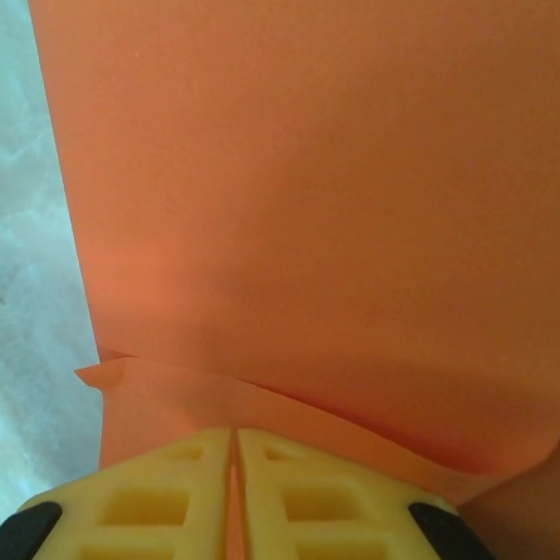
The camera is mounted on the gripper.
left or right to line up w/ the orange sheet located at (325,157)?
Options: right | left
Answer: right
